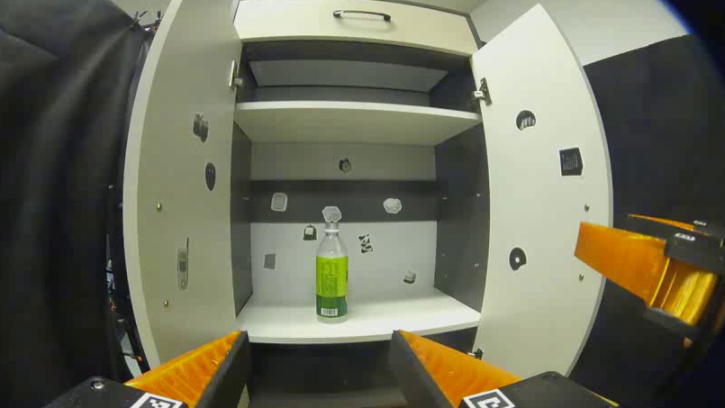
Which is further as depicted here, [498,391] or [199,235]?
[199,235]

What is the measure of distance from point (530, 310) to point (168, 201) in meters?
0.49

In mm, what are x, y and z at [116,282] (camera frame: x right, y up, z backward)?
(-727, -271, -600)

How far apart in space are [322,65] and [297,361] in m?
0.82

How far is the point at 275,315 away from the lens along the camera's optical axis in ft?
1.74

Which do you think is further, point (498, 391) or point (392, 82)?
point (392, 82)

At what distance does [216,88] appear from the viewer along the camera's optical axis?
33.4 cm

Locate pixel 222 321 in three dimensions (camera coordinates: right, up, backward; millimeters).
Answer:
(-199, -199, -354)

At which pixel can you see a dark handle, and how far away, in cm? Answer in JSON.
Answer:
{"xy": [361, 13], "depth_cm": 47.0}

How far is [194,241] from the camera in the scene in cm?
27.7

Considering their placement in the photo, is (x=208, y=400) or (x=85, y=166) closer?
(x=208, y=400)

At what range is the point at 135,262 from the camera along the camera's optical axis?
0.543ft

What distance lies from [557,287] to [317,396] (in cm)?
50.8

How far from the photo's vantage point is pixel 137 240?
6.57 inches

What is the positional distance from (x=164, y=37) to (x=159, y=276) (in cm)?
25.2

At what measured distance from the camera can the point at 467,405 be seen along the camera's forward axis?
6.8 centimetres

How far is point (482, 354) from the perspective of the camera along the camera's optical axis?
1.463 feet

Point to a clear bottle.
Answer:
[331,277]

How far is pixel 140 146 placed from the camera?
0.556 ft
